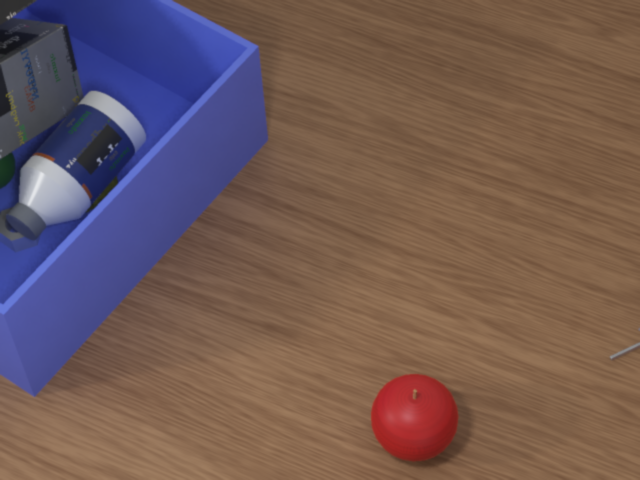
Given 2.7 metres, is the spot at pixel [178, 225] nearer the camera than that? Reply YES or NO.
YES.

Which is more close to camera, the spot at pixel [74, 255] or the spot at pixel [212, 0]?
Should be the spot at pixel [74, 255].

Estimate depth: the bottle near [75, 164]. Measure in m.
It's roughly 1.28 metres from the lens.

